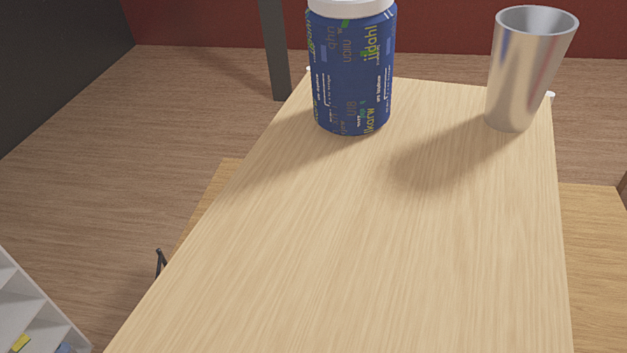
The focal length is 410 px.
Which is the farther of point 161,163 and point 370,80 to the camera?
point 161,163

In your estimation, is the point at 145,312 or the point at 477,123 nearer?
the point at 145,312

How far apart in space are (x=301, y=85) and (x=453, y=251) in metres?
0.289

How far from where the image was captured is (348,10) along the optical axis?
13.32 inches

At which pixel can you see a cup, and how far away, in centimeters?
(524, 63), 35.7 centimeters

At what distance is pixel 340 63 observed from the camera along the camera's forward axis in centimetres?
36.8

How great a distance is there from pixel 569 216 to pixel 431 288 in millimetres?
1076

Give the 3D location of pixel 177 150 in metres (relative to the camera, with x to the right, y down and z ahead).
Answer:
(-0.884, -0.170, 2.679)

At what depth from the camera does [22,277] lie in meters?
1.371

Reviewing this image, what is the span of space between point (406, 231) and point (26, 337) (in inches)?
68.48

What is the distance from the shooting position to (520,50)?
13.82 inches

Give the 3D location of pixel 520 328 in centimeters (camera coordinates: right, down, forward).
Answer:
(13.3, 9.8, 26.5)

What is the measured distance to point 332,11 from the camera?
1.124 ft

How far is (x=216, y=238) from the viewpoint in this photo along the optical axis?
0.339m

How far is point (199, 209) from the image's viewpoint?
128.3 cm

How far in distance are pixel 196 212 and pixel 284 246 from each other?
3.306 ft

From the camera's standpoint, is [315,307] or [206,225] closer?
[315,307]

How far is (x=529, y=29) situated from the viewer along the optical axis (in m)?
0.391
